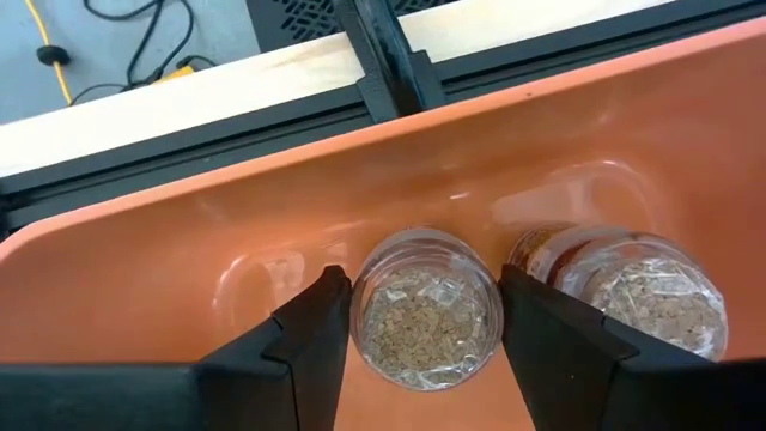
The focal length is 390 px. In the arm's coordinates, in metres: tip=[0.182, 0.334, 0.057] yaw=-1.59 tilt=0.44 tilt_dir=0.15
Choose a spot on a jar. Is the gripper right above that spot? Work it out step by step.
Jar: at (426, 305)
Going straight down, the gripper lands at: (422, 286)
Error right in the image ≈ 0.001 m
Error up in the image ≈ -0.002 m
Image right, in the arm's axes = (cos(yaw), sin(yaw)) = (cos(-1.59), sin(-1.59)) = (-0.019, -1.000)
Image up, in the arm's axes = (-sin(yaw), cos(yaw)) = (1.000, -0.019)
Move = error right · image right + error up · image up = 0.001 · (-0.019, -1.000) + (-0.002) · (1.000, -0.019) = (-0.002, -0.001) m
New position = tip + move = (0.182, 0.334) + (-0.002, -0.001) = (0.180, 0.333) m
Length of the move = √((-0.002)² + (-0.001)²) = 0.002 m
Lined up (within 0.02 m)? 0.002 < 0.02, so yes
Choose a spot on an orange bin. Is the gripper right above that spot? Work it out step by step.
Orange bin: at (620, 143)
Going straight down, the gripper lands at: (422, 286)
Error right in the image ≈ 0.062 m
Error up in the image ≈ 0.043 m
Image right, in the arm's axes = (cos(yaw), sin(yaw)) = (cos(-1.59), sin(-1.59)) = (-0.019, -1.000)
Image up, in the arm's axes = (-sin(yaw), cos(yaw)) = (1.000, -0.019)
Move = error right · image right + error up · image up = 0.062 · (-0.019, -1.000) + 0.043 · (1.000, -0.019) = (0.042, -0.063) m
New position = tip + move = (0.182, 0.334) + (0.042, -0.063) = (0.224, 0.271) m
Length of the move = √(0.042² + (-0.063)²) = 0.076 m
Lined up (within 0.02 m)? 0.076 ≥ 0.02, so no
